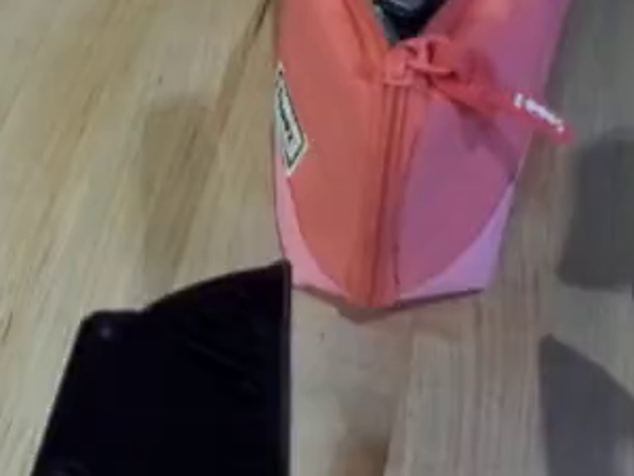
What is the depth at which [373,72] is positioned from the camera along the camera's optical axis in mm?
224

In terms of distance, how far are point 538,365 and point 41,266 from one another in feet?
0.627

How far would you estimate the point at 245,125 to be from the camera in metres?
0.323

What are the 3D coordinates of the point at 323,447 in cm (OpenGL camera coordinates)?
(0.2, -7.3, -27.0)

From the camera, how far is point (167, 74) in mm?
331

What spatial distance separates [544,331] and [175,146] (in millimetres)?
163

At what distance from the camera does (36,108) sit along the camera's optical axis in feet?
1.061

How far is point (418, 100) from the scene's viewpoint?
0.221 metres

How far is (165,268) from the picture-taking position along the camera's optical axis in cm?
29.5

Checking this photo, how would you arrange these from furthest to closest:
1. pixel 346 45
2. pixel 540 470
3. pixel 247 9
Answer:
pixel 247 9 > pixel 540 470 > pixel 346 45

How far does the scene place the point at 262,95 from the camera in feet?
1.079

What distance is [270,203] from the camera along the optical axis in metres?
0.308

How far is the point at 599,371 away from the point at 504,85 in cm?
11.3

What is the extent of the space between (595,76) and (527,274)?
101mm

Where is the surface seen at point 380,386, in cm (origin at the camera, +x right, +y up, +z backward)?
(2.3, -5.4, -27.9)

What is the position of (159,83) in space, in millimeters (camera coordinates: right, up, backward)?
(-69, 67, -330)

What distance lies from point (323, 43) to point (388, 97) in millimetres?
34

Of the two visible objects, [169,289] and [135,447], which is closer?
[135,447]

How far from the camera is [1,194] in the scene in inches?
12.05

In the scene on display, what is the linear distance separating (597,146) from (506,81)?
0.096 metres

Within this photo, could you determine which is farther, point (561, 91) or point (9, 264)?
point (561, 91)

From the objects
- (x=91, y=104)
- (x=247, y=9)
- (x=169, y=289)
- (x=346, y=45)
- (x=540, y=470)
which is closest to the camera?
(x=346, y=45)

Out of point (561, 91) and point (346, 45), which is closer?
point (346, 45)
